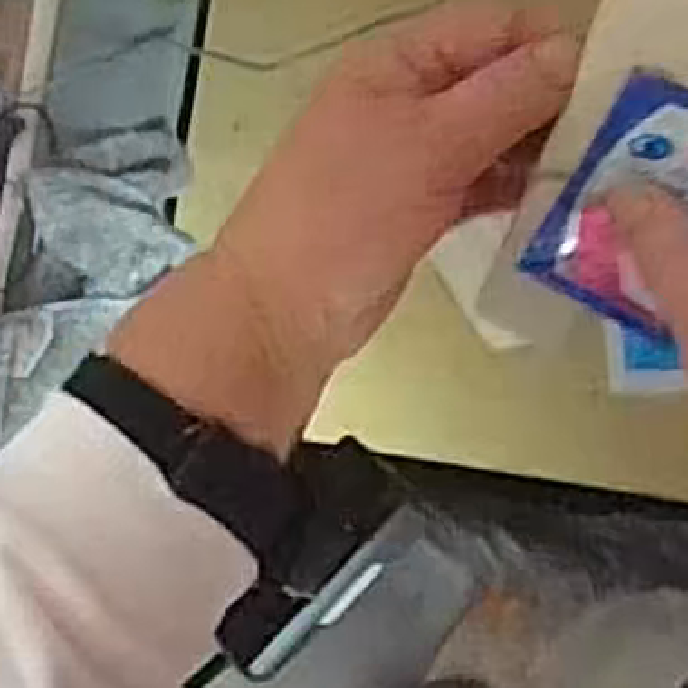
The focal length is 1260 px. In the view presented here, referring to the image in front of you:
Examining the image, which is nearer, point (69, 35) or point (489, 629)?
point (69, 35)

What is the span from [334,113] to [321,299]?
0.156 ft

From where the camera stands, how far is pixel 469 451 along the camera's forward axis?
0.741 m

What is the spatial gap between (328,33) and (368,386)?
0.209 metres

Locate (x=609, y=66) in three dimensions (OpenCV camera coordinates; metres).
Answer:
(0.066, -0.069, 0.316)

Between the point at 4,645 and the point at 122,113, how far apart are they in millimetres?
369

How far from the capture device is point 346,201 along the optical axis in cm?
31.2

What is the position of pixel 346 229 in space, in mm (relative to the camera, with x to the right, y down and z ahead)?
(1, -29, 312)

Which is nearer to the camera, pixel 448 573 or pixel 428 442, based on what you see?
pixel 428 442

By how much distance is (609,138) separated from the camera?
0.325m

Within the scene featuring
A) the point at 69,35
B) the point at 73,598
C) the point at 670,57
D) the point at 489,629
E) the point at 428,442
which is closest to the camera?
the point at 73,598

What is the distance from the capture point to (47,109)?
597 mm

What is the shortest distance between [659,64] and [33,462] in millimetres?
181

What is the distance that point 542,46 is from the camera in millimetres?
326

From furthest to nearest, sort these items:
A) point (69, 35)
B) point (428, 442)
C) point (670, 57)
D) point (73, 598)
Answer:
1. point (428, 442)
2. point (69, 35)
3. point (670, 57)
4. point (73, 598)

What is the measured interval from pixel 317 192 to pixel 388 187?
0.017 meters

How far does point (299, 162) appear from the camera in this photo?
1.035 ft

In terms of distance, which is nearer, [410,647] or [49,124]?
[49,124]

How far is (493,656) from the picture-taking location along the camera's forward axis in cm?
94.0

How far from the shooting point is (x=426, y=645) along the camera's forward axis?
94.7cm

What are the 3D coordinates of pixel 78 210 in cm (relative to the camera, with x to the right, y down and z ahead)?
(-12.4, -6.2, 58.0)

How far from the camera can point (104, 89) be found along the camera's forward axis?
589 millimetres

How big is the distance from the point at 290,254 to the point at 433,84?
2.37 inches
